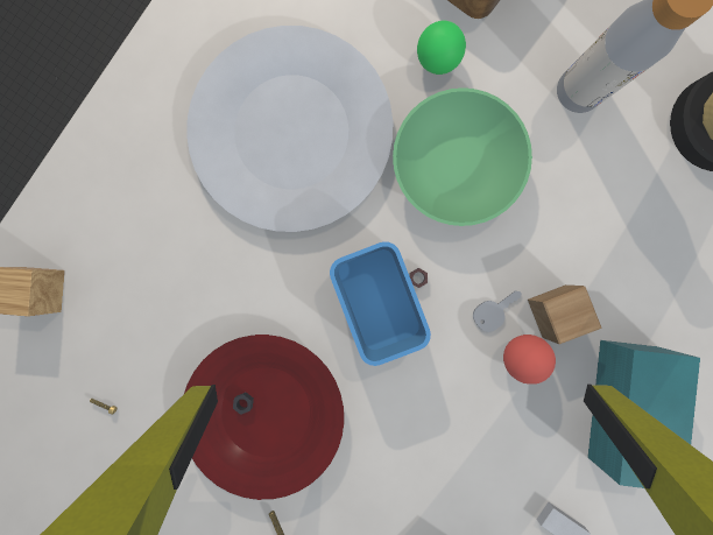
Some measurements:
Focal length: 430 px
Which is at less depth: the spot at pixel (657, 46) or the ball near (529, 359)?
the spot at pixel (657, 46)

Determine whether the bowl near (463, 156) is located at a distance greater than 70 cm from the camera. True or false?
false

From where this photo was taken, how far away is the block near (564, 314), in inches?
14 in

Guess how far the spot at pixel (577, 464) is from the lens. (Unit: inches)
15 in

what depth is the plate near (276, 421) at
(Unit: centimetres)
40 cm

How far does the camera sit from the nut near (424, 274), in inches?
15 in

